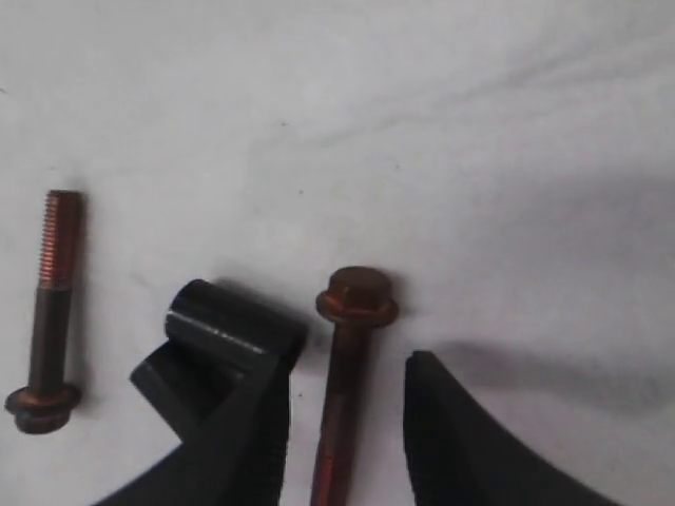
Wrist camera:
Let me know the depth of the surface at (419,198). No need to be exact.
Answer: Close to 13 centimeters.
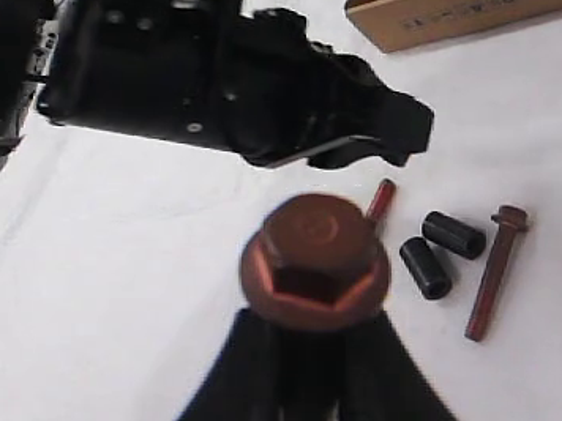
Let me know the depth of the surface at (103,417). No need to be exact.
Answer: Close to 59 centimeters.
